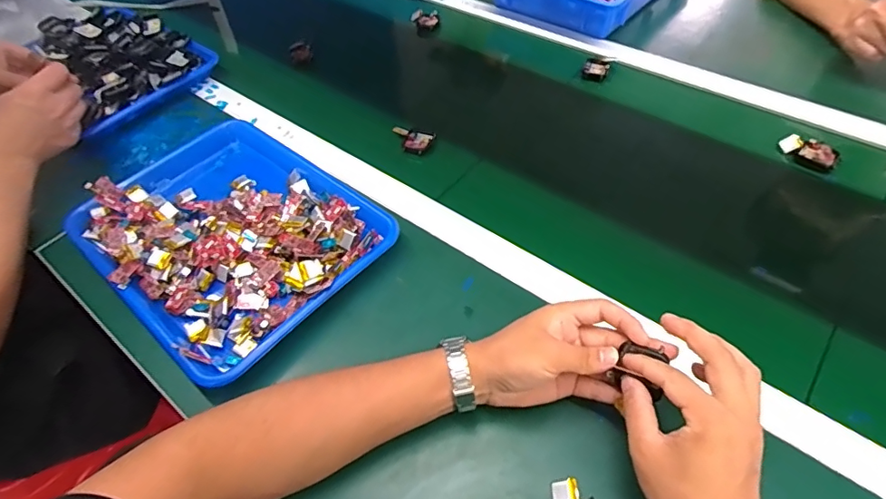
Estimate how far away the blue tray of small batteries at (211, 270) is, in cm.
58.7
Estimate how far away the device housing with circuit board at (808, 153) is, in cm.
62.5
